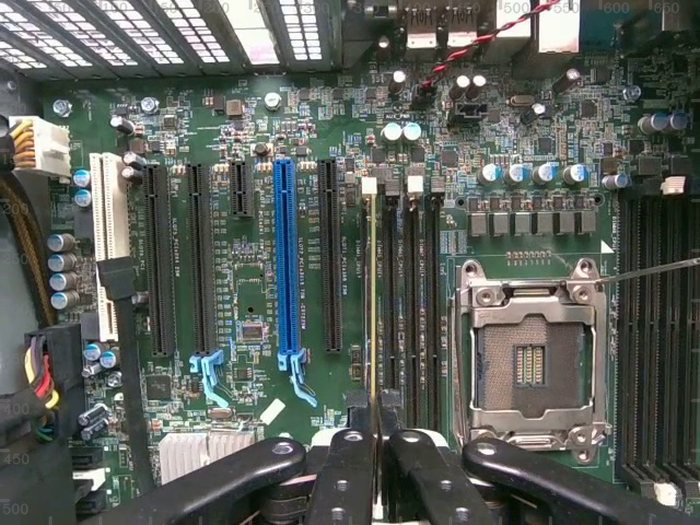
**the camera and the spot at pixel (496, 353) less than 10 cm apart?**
no

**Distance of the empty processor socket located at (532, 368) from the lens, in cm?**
21.1 cm

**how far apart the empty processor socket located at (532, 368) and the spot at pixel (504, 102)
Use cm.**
13.0 cm

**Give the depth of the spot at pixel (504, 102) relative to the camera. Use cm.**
20.5 cm

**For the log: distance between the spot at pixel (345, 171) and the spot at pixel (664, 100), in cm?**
15.8 cm

